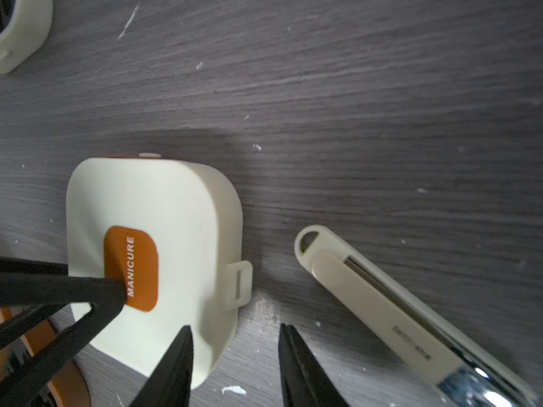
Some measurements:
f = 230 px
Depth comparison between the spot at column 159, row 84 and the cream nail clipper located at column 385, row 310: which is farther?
spot at column 159, row 84
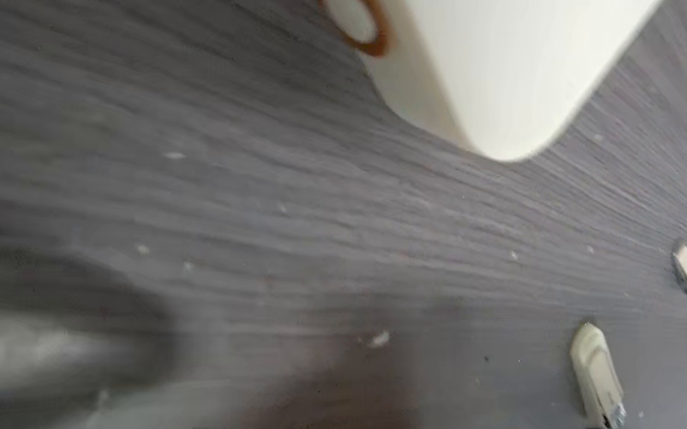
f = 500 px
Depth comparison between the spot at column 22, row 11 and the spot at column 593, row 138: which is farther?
spot at column 593, row 138
